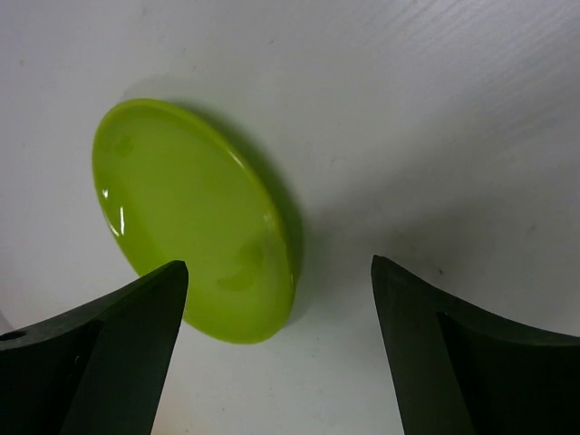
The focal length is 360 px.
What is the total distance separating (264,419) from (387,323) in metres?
0.22

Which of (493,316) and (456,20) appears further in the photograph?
(456,20)

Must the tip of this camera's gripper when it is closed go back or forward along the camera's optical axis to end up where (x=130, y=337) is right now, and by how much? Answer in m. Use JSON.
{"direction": "back", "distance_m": 0.052}

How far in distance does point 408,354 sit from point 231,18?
0.477 ft

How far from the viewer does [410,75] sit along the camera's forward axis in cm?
12.2

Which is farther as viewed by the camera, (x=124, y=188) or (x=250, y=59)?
(x=124, y=188)

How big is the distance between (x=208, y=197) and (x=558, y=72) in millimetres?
160

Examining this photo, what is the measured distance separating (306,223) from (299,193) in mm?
16

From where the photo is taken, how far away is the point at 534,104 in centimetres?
10.7

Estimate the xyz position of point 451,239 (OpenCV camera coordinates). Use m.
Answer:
(0.062, 0.008, 0.139)

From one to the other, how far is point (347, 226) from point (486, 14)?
0.304 feet

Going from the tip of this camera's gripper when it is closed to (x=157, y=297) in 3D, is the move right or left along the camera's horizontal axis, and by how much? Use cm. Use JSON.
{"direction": "left", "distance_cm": 3.8}

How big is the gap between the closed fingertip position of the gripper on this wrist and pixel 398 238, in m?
0.05

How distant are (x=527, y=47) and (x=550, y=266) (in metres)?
0.07

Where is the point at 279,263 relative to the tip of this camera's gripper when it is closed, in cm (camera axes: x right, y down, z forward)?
(-0.1, 0.3, 3.5)

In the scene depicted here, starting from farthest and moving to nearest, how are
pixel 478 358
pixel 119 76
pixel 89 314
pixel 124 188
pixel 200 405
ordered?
pixel 200 405 > pixel 124 188 > pixel 119 76 > pixel 89 314 > pixel 478 358

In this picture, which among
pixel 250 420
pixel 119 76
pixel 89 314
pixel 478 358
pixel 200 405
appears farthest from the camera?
pixel 200 405

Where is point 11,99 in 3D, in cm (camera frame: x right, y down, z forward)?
(-23.2, -10.0, 29.3)

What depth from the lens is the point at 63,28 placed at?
0.706 feet

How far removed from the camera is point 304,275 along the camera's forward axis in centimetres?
19.3

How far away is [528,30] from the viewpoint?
0.10 metres

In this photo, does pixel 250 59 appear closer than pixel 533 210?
No

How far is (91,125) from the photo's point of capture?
0.24 meters

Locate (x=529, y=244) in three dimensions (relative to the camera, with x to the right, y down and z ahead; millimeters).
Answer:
(83, 8, 124)

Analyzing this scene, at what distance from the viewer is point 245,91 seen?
16.2 centimetres

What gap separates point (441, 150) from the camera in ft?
0.42

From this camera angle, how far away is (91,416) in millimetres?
78
